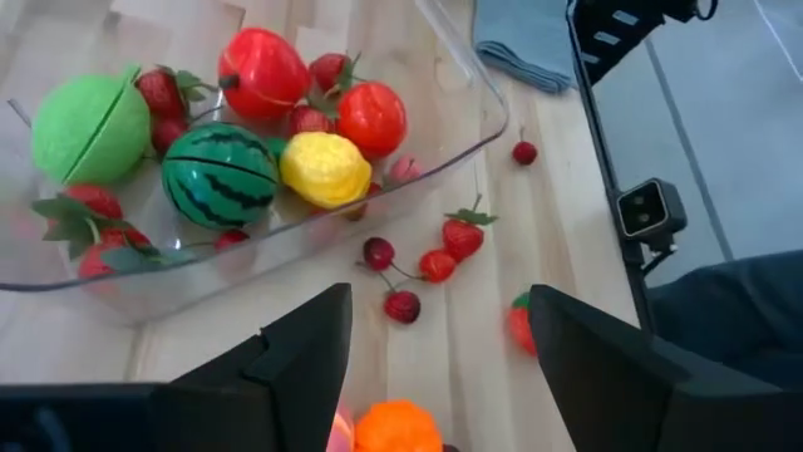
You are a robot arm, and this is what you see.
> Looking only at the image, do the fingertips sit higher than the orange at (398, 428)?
Yes.
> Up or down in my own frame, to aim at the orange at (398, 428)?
Direction: down.
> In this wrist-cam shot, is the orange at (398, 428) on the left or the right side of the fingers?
Left.
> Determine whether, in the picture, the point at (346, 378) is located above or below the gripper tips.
In the picture, the point at (346, 378) is below the gripper tips.
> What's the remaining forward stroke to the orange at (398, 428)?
Close to 6.6 cm.
